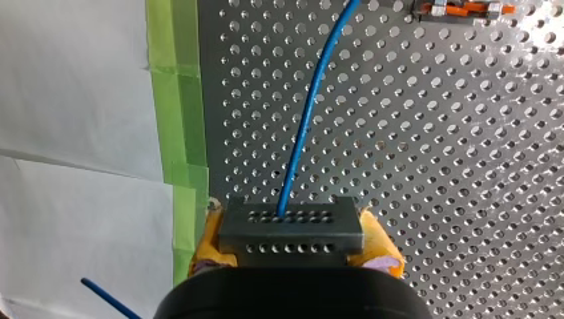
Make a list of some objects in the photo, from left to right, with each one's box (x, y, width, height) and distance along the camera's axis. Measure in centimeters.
- white paper sheet: [0, 157, 173, 161], 49.3 cm
- white paper sheet: [0, 0, 162, 181], 41.0 cm
- green tape: [146, 0, 63, 284], 37.5 cm

